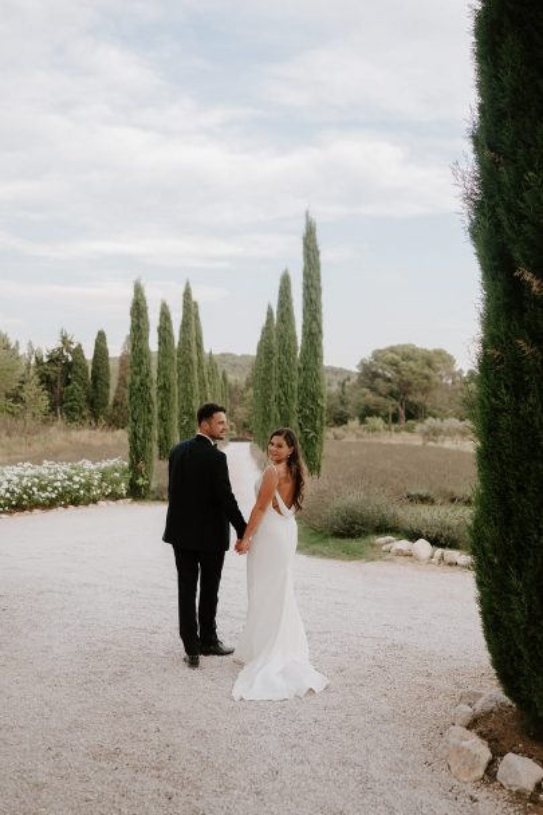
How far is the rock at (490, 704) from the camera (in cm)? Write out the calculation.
Endpoints: (473, 709), (508, 698)
True span ~ 21.8 cm
Span in pixels = sqrt((508 - 473)**2 + (709 - 698)**2) = 37 px
Focal length ~ 690 px
Depth = focal length * true span / span in pixels = 690 * 21.8 / 37 = 406.5 cm
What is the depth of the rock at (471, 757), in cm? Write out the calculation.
Endpoints: (463, 727), (463, 781)
True span ~ 27.8 cm
Span in pixels = 781 - 727 = 54 px
Depth = focal length * true span / span in pixels = 690 * 27.8 / 54 = 355.2 cm
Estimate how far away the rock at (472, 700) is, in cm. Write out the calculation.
Endpoints: (459, 697), (483, 697)
True span ~ 15.4 cm
Span in pixels = 483 - 459 = 24 px
Depth = focal length * true span / span in pixels = 690 * 15.4 / 24 = 442.8 cm
